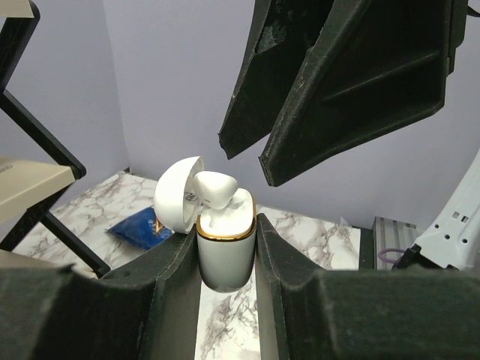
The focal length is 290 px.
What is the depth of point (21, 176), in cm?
38.2
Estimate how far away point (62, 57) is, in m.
0.660
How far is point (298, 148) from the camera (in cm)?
11.4
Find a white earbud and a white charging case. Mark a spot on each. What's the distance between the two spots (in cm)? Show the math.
White earbud: pixel (216, 188), depth: about 11.4 cm
White charging case: pixel (226, 251), depth: about 10.2 cm
Gap in the image plane: about 2.2 cm
Depth gap = 11.4 - 10.2 = 1.2 cm
Distance = sqrt(gap in the image plane^2 + depth gap^2) = sqrt(2.2^2 + 1.2^2) = 2.5 cm
